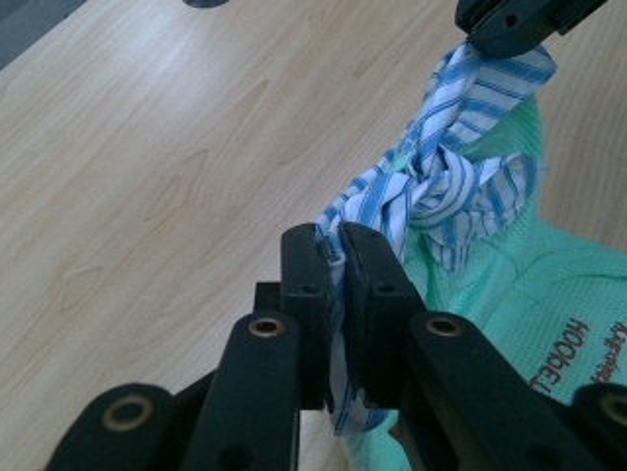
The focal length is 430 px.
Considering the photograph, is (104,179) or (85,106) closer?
(104,179)

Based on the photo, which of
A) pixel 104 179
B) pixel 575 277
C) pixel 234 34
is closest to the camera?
pixel 575 277

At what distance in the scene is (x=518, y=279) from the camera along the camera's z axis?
0.754ft

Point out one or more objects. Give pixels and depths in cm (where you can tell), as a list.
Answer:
- striped tie (359, 201)
- knot (428, 181): 10.5 cm

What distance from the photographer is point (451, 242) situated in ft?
0.426

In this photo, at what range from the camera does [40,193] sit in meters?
0.261

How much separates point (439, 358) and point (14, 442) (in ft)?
0.756

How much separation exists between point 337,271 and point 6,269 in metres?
0.237

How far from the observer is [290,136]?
0.280 meters

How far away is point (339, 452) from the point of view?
0.654 ft

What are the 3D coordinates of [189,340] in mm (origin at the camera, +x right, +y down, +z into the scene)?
(-66, 56, 221)

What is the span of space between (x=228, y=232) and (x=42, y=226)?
0.384 ft

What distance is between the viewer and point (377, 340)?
0.076 m

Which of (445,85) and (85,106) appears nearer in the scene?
(445,85)

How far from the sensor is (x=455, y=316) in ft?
0.238

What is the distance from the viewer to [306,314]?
75mm

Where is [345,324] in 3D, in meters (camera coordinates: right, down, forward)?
(0.007, 0.019, 0.090)

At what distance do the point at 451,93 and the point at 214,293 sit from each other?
16.6 cm
